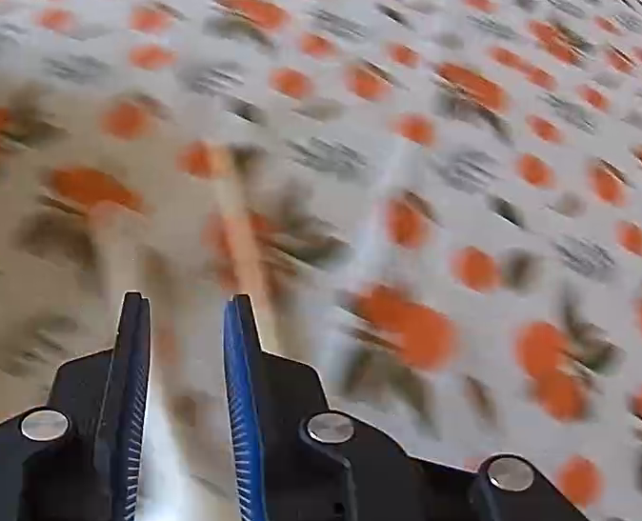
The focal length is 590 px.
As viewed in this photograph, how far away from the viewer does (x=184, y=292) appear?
221 mm

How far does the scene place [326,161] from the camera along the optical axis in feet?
0.889

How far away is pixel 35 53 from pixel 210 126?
0.365 ft

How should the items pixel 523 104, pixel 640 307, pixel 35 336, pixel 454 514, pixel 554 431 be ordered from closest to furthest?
pixel 454 514, pixel 35 336, pixel 554 431, pixel 640 307, pixel 523 104

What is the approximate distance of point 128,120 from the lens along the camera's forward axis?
26.2 centimetres

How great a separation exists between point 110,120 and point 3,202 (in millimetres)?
67

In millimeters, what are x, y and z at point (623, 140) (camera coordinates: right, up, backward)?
(194, 65, -329)

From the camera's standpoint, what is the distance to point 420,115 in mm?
302

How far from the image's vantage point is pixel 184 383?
0.661 ft

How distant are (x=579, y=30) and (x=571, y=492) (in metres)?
0.333

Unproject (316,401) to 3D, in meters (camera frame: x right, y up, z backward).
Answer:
(0.000, -0.023, -0.096)

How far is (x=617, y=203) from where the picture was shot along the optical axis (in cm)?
29.7

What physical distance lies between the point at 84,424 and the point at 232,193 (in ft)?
0.585

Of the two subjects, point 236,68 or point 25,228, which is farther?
point 236,68

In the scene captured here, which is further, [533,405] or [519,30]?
[519,30]

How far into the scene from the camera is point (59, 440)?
2.83 inches

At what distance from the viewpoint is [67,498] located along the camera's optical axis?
6.8cm

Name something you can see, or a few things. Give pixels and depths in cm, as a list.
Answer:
- chopstick (243, 233): 24.0 cm
